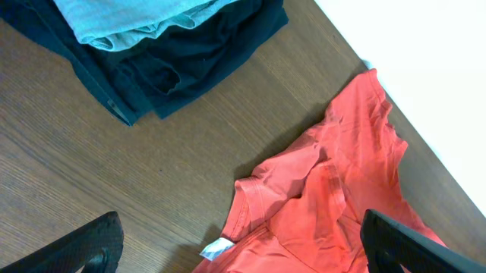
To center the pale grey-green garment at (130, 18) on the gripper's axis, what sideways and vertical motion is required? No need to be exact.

10 cm to the left and 7 cm up.

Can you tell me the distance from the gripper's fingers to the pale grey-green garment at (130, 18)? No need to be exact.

22 cm.

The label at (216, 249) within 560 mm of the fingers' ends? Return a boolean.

True

